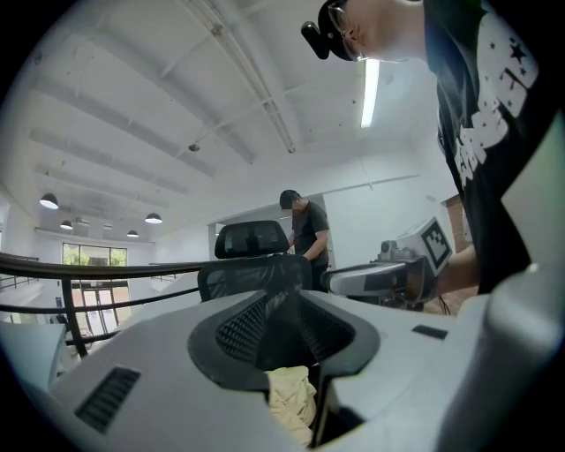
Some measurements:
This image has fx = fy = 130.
> Could you figure out which of the surface at (x=194, y=166) and the surface at (x=368, y=184) is farther away? Tell me briefly.
The surface at (x=194, y=166) is further.
> How far is the surface at (x=309, y=172) from me, looking through this camera? Tell me briefly.
I'd estimate 2.99 m.
> Is the surface at (x=198, y=267) farther from the camera than the surface at (x=347, y=259), or is it the other way around? Tell me briefly.
That would be the surface at (x=347, y=259).
